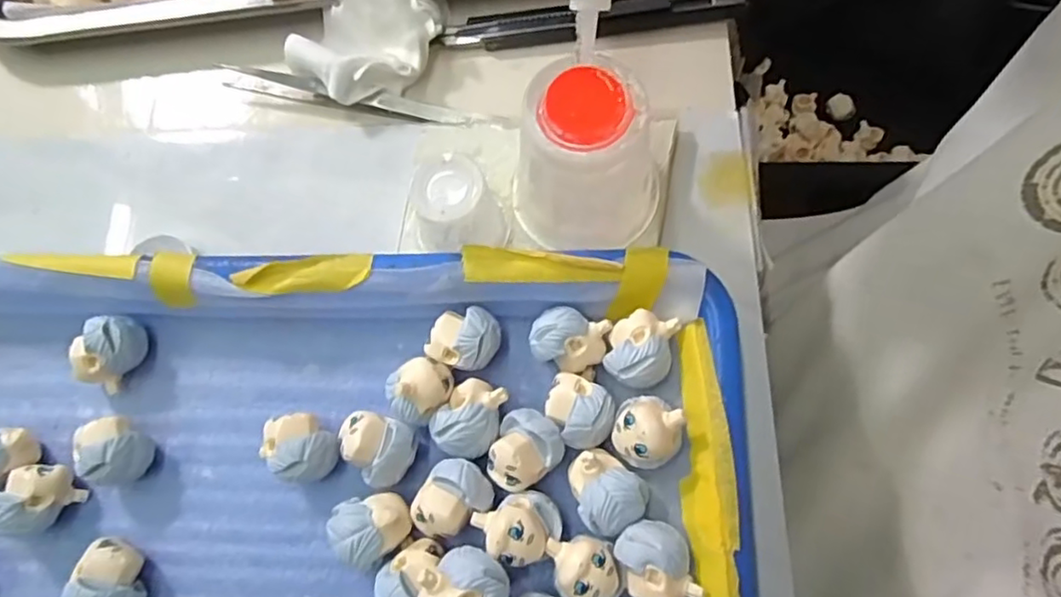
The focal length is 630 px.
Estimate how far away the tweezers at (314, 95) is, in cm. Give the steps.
Opposite edges: (221, 71), (474, 123)
True size across the line of sight ≈ 11.6 cm
Size in the image = √((474 − 221)² + (123 − 71)²) = 258 px
Distance = focal length × true size / size in the image = 630 × 11.6 / 258 = 28.3 cm
